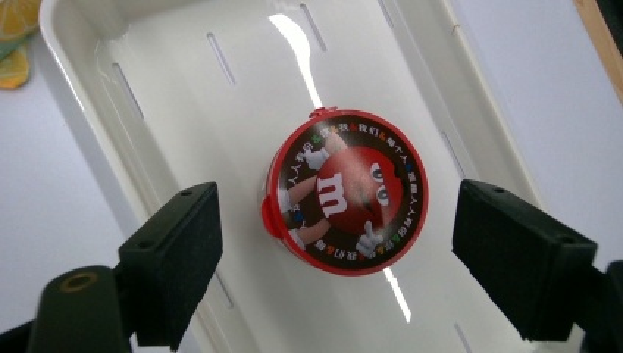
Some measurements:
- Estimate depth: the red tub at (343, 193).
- Around 11.8 cm
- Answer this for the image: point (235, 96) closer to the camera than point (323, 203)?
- Nope
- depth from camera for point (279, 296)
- Around 18.6 cm
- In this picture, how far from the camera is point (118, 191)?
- Around 17.2 cm
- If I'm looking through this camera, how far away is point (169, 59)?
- Around 18.5 cm
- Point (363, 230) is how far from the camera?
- Around 11.9 cm
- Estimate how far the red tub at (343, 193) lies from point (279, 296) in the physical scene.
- Around 9.8 cm
